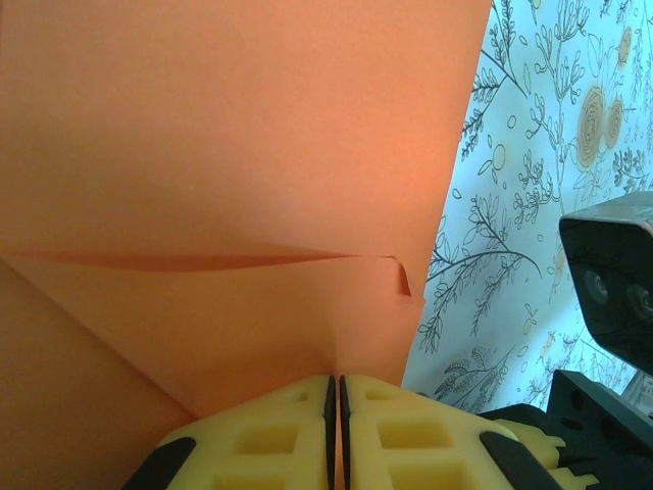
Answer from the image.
Which sits closer to the camera, point (x=363, y=124) or point (x=630, y=105), in this frame? Use a full sentence.
Checking point (x=363, y=124) against point (x=630, y=105), the one with less depth is point (x=363, y=124).
The paper at pixel (x=235, y=133) is how far from the camera in centimeters? Use a full sentence.
From the viewpoint of this photo, the paper at pixel (x=235, y=133) is 6.8 cm away.
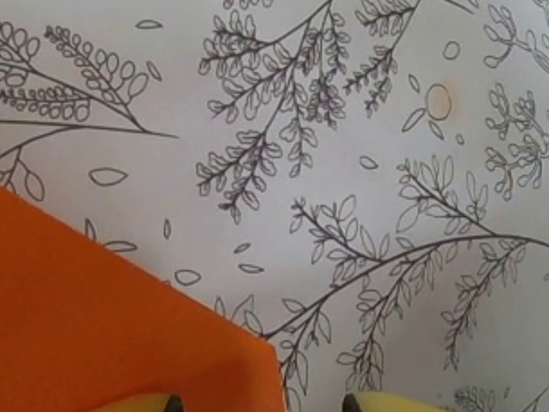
Which sits closer to the camera, point (x=427, y=47) or point (x=260, y=141), in this frame? Use a full sentence.
Checking point (x=427, y=47) against point (x=260, y=141), the one with less depth is point (x=260, y=141).
Point (x=29, y=362) is how far from the camera in centimeters? Use a full sentence.
From the viewpoint of this photo, point (x=29, y=362) is 8.4 cm away.
